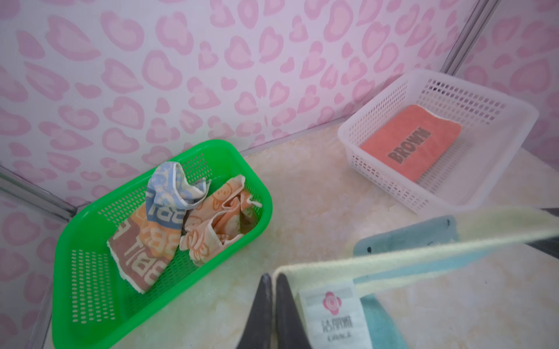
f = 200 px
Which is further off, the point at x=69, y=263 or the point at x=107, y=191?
point at x=107, y=191
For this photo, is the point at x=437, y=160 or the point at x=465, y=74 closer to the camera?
point at x=437, y=160
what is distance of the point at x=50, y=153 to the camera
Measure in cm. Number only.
42.9
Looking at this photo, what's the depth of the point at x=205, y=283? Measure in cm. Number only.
38.6
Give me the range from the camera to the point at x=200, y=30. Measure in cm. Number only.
36.4
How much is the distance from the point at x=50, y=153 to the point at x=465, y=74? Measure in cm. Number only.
111.6
